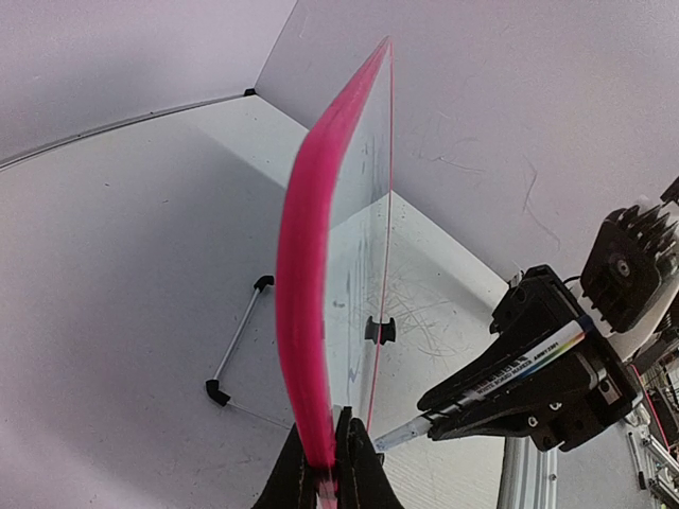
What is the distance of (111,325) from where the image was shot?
274 mm

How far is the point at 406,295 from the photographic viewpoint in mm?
514

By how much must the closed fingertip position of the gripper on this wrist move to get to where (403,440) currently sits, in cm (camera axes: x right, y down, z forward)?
(3.6, 4.3, 6.5)

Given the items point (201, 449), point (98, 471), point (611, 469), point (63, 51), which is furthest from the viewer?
point (611, 469)

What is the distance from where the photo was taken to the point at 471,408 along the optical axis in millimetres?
148

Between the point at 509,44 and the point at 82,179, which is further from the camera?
the point at 509,44

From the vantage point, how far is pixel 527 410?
0.144 m

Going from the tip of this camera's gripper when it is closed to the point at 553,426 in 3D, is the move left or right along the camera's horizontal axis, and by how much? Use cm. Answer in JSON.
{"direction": "right", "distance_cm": 12.5}

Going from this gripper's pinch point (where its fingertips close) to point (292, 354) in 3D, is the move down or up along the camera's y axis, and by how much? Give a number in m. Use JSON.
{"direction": "up", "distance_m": 0.037}

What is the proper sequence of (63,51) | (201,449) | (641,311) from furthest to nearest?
(63,51), (201,449), (641,311)

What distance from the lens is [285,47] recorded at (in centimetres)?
72.3

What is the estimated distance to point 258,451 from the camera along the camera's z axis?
26.5cm

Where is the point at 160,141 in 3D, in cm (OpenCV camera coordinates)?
(-25.2, -15.8, 48.2)

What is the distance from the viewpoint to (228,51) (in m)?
0.613

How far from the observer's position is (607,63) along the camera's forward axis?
18.63 inches

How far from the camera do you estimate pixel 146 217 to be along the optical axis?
1.233 ft

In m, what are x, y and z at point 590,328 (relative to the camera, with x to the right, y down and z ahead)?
(0.129, 0.040, 0.145)

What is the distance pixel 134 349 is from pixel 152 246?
0.400 ft

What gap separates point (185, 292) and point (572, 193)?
2.309 ft

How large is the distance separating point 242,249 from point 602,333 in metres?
0.367

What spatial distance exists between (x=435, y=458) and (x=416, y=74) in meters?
0.650

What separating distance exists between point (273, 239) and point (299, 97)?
449 mm

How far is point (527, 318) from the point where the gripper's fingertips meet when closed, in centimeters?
12.3

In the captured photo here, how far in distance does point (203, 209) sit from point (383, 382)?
29.9 centimetres

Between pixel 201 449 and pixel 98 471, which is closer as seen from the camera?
pixel 98 471

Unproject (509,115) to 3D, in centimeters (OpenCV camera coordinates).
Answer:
(34.4, -25.5, 60.4)

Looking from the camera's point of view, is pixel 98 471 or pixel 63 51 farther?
pixel 63 51
